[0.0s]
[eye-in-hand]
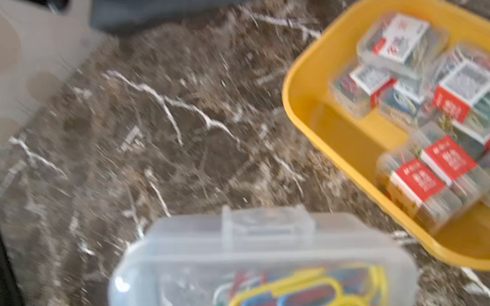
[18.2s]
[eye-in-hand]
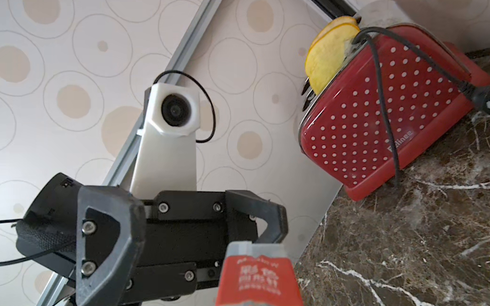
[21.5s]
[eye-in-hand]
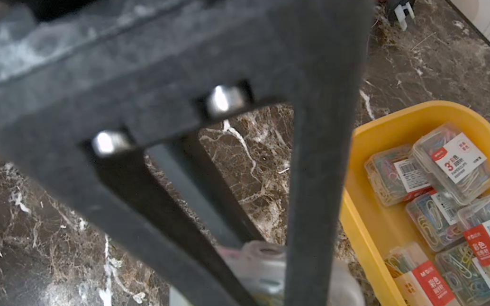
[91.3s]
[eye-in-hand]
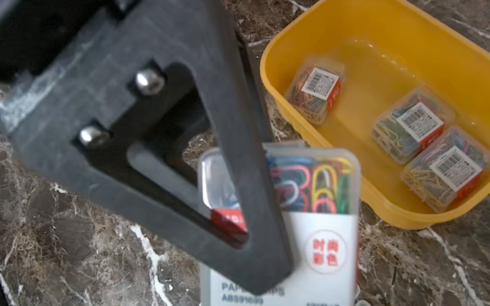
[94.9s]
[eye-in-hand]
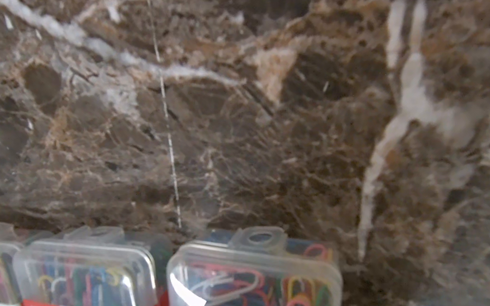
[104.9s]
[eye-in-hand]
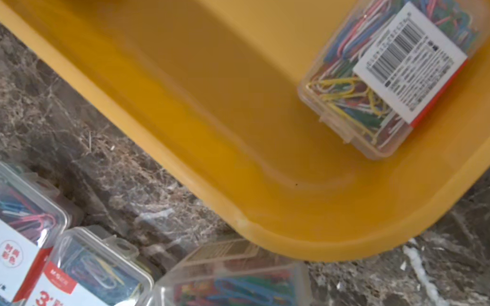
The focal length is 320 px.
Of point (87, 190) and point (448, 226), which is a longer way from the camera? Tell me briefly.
Point (87, 190) is the more distant one.
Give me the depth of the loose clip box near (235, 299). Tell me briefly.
10.4 cm from the camera.
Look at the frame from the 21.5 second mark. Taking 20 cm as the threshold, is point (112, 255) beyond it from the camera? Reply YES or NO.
YES.
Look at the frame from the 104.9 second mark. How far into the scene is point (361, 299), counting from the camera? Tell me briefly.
15.6 cm from the camera.
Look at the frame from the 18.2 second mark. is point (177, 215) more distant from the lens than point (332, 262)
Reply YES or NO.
NO.
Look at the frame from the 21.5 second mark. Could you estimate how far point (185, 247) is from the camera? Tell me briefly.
Depth: 6.4 cm.
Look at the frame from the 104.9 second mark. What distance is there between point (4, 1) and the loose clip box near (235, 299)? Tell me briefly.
~12.0 cm
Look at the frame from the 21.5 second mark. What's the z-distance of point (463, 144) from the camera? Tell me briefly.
Roughly 29.5 cm.
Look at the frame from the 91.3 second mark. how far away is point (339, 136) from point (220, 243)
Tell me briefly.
Somewhere around 29.1 cm.
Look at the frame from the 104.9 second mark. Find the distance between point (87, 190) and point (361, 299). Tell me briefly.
Roughly 15.9 cm in a straight line.
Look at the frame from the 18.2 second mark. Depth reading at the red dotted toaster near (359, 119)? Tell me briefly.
It's roughly 49.8 cm from the lens.
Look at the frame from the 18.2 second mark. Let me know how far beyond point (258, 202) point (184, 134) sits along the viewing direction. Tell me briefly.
4.3 cm, approximately.
